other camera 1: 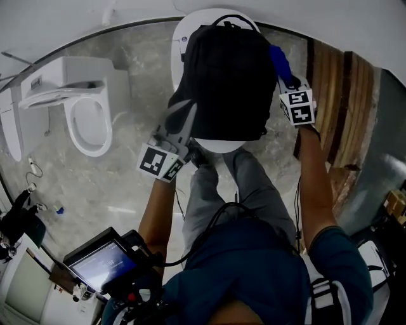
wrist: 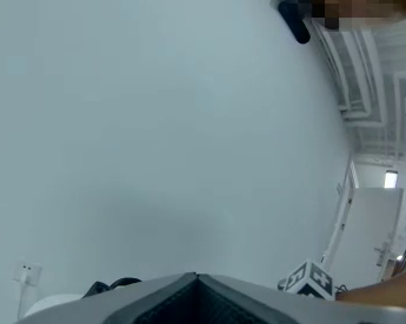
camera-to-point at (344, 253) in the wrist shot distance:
192.1 cm
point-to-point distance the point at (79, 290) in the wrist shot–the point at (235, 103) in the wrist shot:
95.1 cm
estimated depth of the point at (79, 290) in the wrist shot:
42.2 cm
